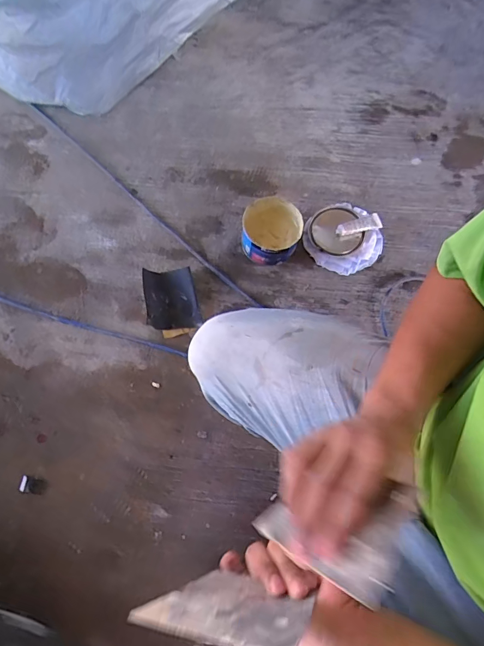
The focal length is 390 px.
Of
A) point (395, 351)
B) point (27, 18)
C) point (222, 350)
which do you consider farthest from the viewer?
point (27, 18)

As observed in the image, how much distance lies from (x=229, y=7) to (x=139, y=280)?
1121 millimetres

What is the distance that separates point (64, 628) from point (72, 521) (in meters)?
0.176

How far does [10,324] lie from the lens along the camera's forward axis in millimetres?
858

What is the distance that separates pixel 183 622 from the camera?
0.301 meters

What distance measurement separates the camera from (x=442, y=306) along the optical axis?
400 millimetres

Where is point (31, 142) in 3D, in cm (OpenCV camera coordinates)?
(-57.5, -49.5, 106.0)

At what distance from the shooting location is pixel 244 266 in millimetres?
919

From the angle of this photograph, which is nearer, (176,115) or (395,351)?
(395,351)

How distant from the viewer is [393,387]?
1.207 feet

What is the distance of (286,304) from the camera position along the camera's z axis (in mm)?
897

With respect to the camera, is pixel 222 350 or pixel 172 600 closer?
pixel 172 600

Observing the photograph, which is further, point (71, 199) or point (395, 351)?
point (71, 199)

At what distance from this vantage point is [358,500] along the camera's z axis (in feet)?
0.873

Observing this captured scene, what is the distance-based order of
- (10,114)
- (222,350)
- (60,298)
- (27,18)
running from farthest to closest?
(10,114), (27,18), (60,298), (222,350)

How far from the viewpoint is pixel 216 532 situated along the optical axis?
73.6 centimetres

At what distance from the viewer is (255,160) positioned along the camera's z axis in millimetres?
1031

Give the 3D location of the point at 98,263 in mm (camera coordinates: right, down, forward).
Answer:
(-336, -140, 910)

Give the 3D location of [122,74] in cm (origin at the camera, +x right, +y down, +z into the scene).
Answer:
(-34.5, -72.0, 112.3)

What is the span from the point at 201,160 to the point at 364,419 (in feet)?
2.942

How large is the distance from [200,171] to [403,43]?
94.0cm

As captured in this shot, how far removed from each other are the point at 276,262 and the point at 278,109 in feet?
1.762

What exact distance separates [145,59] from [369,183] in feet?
2.472
